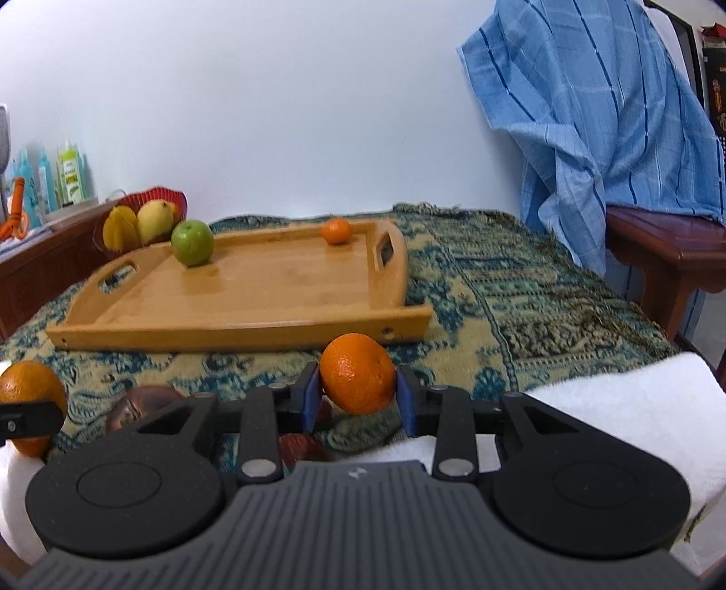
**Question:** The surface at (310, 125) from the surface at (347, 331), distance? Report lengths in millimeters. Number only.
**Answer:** 628

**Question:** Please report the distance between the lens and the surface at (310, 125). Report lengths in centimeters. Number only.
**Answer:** 70.4

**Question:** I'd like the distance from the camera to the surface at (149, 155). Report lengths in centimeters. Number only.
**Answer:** 72.5

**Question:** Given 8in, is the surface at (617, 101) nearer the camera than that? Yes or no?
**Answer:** no

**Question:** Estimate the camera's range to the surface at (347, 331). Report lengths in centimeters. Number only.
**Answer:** 23.5

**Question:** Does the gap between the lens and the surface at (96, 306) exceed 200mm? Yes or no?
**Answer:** yes

